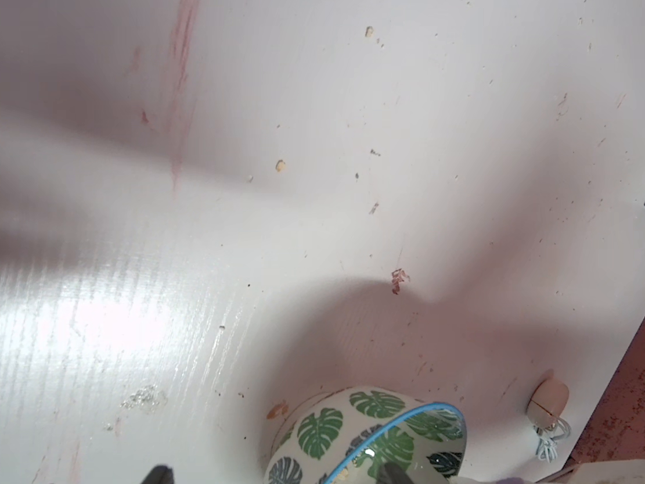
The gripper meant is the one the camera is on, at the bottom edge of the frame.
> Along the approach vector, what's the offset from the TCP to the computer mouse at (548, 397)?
0.232 m in the pointing direction.
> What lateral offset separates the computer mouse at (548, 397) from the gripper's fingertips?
Just about 0.278 m to the right.
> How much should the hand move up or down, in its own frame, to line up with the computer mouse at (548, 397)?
It's 0.206 m down.
